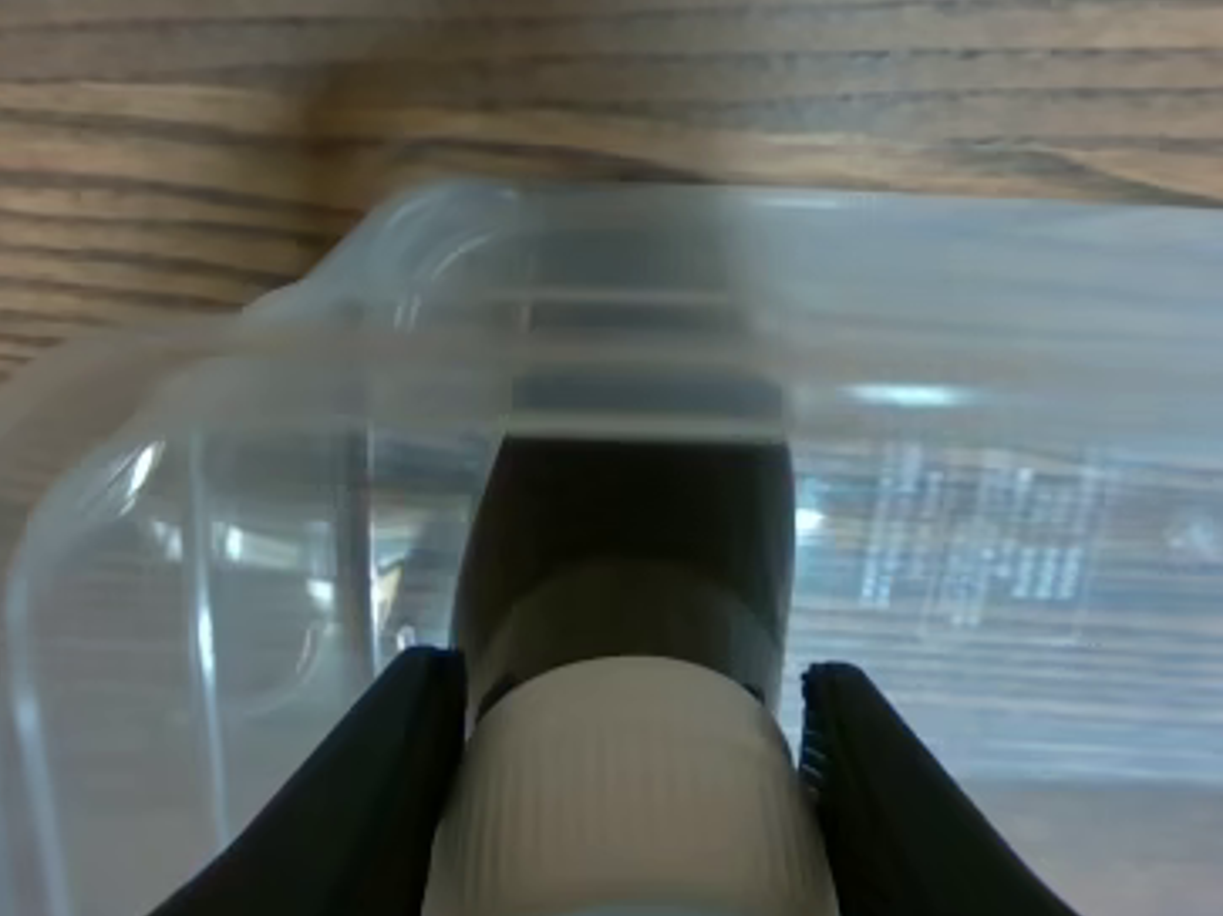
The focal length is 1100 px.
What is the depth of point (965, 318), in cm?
17.9
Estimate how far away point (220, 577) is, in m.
0.192
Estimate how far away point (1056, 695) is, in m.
0.206
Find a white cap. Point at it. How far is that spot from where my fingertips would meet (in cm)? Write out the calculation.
Where the fingertips would meet: pixel (613, 709), depth ≈ 9.5 cm
White cap: pixel (631, 820), depth ≈ 6.8 cm
Forward = object depth − fingertip depth = 6.8 − 9.5 = -2.7 cm
Right of the fingertips ≈ 0.1 cm
Down from the fingertips ≈ -0.2 cm
Total distance = √(forward² + right² + down²) = √((-2.7)² + 0.1² + (-0.2)²) = 2.7 cm
